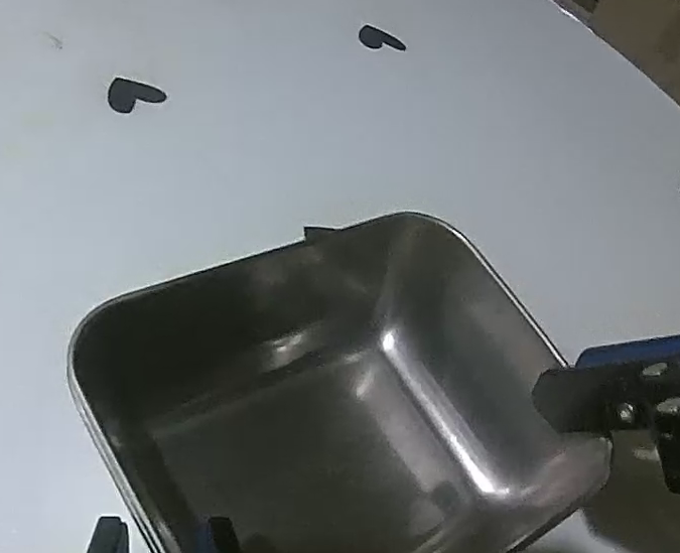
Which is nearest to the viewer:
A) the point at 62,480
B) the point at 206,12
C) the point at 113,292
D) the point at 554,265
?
the point at 62,480

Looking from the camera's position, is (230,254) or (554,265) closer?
(230,254)

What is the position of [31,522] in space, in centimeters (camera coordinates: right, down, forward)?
(-8.5, 6.9, 19.1)

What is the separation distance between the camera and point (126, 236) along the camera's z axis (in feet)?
0.884

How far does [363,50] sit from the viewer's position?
40.6 centimetres

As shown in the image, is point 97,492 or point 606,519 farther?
point 606,519

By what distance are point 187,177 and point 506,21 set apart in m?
0.299

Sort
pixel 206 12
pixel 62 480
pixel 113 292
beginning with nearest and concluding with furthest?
1. pixel 62 480
2. pixel 113 292
3. pixel 206 12

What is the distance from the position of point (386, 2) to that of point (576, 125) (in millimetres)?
138

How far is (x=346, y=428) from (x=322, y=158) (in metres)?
0.148

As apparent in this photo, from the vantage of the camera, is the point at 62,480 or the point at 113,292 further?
the point at 113,292

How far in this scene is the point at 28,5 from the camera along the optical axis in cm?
35.4

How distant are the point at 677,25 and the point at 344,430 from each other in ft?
7.582

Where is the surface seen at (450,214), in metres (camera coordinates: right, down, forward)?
(0.050, -0.028, 0.333)

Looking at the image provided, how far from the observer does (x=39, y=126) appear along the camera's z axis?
0.295m

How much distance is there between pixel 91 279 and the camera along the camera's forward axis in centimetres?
25.2

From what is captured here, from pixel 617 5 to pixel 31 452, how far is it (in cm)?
253.8

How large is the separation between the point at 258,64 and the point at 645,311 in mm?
221

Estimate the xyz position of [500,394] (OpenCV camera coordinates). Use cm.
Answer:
(4.9, 3.4, 22.4)

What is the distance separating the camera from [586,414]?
201 mm

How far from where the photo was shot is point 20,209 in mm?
263

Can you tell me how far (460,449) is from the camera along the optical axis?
0.743ft

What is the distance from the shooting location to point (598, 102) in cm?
45.8
